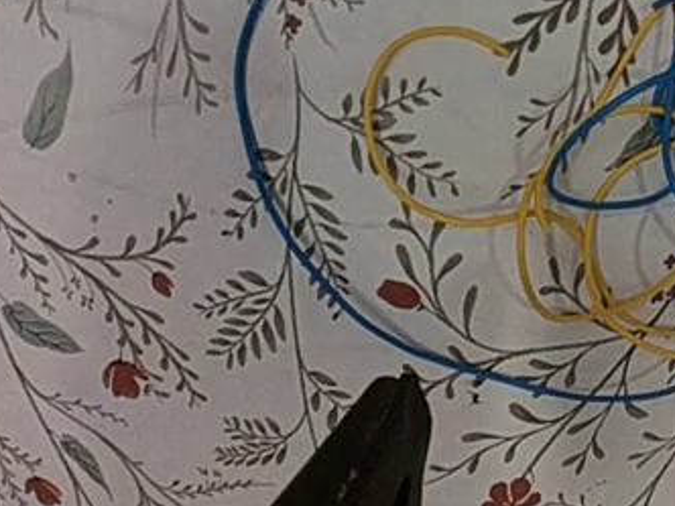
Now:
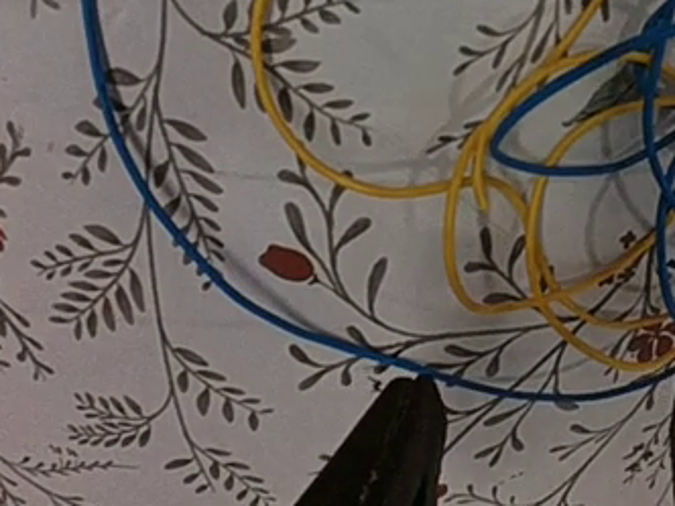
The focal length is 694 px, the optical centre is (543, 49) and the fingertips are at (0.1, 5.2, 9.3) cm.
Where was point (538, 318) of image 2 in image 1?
[604, 332]
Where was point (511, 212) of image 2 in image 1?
[571, 243]
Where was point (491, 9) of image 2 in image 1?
[538, 85]
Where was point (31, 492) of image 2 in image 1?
out of view
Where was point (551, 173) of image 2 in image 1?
[599, 208]
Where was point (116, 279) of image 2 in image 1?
[263, 315]
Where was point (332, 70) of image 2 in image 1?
[425, 139]
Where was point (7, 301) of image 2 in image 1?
[170, 339]
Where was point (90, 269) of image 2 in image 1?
[242, 307]
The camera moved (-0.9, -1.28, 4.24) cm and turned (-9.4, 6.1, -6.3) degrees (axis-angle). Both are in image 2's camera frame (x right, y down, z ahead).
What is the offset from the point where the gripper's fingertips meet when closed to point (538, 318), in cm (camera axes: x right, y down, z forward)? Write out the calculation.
Same point in image 1: (604, 332)
Lens distortion: noticeable, but triangulation still works here
Corrected for the turn = (604, 332) rotated by (9.4, -6.1, 6.3) degrees = (505, 207)
Shift in y = 207 − 318 = -111 px
Pixels from centre = 207 − 49 = 158 px
Depth = (focal length × move down − pixels from centre × move ahead) / shift = (694 × (-1.28) − 158 × 4.24) / (-111) = (-888.32 − 669.92) / (-111) = -1558.24 / (-111) = 14.0 cm
Right of the camera ≈ -0.1 cm
Down from the camera ≈ 5.7 cm
From the fingertips = (right, down, depth) − fingertips = (-0.1, 5.7, 14.0) − (0.1, 5.2, 9.3) = (-0.2, 0.5, 4.7) cm
Between the fingers? no
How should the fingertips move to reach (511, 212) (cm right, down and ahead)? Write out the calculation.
Same point in image 1: (571, 243)
Lens distortion: small
Corrected for the turn = (571, 243) rotated by (9.4, -6.1, 6.3) degrees = (483, 123)
Shift in y = 123 − 212 = -89 px
Pixels from centre = 123 − 49 = 74 px
Depth = (focal length × move down − pixels from centre × move ahead) / shift = (694 × (-1.28) − 74 × 4.24) / (-89) = (-888.32 − 313.76) / (-89) = -1202.08 / (-89) = 13.5 cm
Right of the camera = (x − centre x) × depth / focal length = (511 − 543) × 13.5 / 694 = -0.6 cm
Down from the camera = (y − centre y) × depth / focal length = (212 − 49) × 13.5 / 694 = 3.2 cm
From the fingertips = (right, down, depth) − fingertips = (-0.6, 3.2, 13.5) − (0.1, 5.2, 9.3) = (-0.7, -2.0, 4.2) cm
Between the fingers? no
